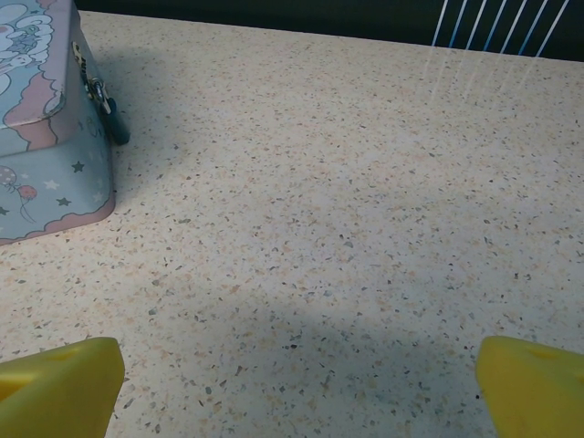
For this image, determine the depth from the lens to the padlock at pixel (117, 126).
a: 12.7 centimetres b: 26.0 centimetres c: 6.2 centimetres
b: 26.0 centimetres
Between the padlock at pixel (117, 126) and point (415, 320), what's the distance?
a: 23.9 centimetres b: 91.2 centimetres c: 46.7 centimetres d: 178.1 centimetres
a: 23.9 centimetres
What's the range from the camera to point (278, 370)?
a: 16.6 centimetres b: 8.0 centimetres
a: 16.6 centimetres
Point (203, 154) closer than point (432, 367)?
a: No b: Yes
a: No
